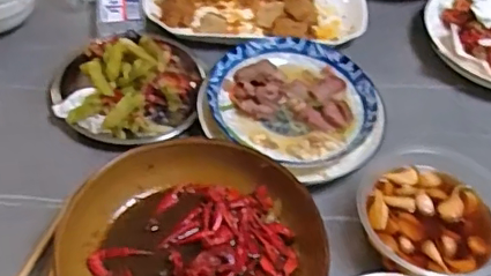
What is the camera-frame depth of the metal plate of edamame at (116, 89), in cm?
72.2
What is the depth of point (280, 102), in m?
0.693
